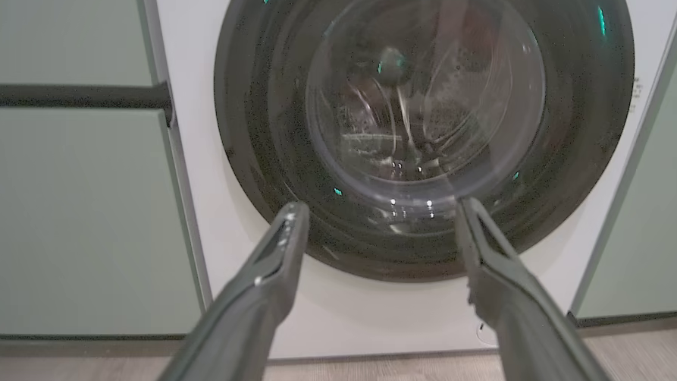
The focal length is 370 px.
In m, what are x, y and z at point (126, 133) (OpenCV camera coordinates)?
(-0.251, -0.068, 0.475)

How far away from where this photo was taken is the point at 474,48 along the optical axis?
428 mm

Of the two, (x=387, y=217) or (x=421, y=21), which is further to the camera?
(x=387, y=217)

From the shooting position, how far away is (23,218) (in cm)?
54.0

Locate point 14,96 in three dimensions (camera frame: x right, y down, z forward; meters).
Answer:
(-0.368, -0.108, 0.455)

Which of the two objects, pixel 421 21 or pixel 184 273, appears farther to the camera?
pixel 184 273

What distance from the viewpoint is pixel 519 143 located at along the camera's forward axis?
463mm

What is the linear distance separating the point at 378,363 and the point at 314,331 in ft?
0.477

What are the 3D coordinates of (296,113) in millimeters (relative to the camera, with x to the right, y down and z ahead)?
(-48, -91, 445)

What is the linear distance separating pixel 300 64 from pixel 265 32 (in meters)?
0.051

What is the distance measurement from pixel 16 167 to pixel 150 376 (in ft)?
1.334

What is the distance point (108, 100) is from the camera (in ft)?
1.497

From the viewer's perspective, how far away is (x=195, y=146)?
47.1 centimetres

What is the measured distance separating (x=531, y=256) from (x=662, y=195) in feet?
0.766

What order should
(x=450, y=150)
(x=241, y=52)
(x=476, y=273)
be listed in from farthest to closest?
(x=450, y=150) → (x=241, y=52) → (x=476, y=273)

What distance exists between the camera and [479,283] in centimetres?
8.1

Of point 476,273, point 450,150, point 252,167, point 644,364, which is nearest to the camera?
point 476,273

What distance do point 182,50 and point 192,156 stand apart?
0.127 m

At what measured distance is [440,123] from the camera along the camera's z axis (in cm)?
48.3

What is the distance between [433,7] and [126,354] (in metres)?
0.774

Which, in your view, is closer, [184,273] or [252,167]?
[252,167]

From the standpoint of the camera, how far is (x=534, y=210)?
0.480 m

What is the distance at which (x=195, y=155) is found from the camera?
47.8cm
